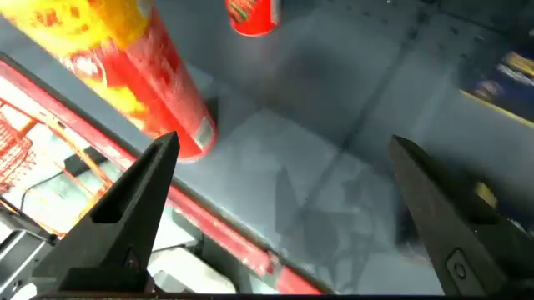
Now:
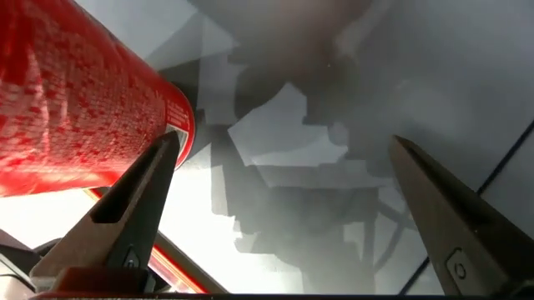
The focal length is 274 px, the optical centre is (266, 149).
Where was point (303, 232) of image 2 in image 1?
[260, 171]
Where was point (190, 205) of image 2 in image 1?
[194, 163]
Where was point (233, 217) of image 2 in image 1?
[219, 167]
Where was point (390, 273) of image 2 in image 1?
[317, 190]
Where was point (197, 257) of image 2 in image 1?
[198, 191]
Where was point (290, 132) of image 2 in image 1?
[250, 119]
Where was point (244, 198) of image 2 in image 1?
[225, 156]
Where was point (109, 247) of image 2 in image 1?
on the gripper
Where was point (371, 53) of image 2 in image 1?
[292, 75]
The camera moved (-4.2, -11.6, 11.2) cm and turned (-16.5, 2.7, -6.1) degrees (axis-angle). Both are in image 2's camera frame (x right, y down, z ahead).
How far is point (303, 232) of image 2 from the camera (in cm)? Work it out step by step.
Same point in image 1: (260, 171)
Lens distortion: small
With the camera's turn undone = (260, 171) rotated by (16.5, -2.7, 6.1) degrees = (249, 90)
Disparity in y = 90 - 232 = -142 px
Pixels from centre = 90 - 149 = -59 px
Depth = (focal length * move down - pixels from centre * move ahead) / disparity = (274 * (-11.6) - (-59) * 11.2) / (-142) = (-3178.4 - (-660.8)) / (-142) = -2517.6 / (-142) = 17.7 cm
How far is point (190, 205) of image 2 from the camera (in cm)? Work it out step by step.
Same point in image 1: (194, 163)
Lens distortion: small
With the camera's turn undone = (194, 163) rotated by (16.5, -2.7, 6.1) degrees = (181, 74)
Disparity in y = 74 - 205 = -131 px
Pixels from centre = 74 - 149 = -75 px
Depth = (focal length * move down - pixels from centre * move ahead) / disparity = (274 * (-11.6) - (-75) * 11.2) / (-131) = (-3178.4 - (-840)) / (-131) = -2338.4 / (-131) = 17.9 cm
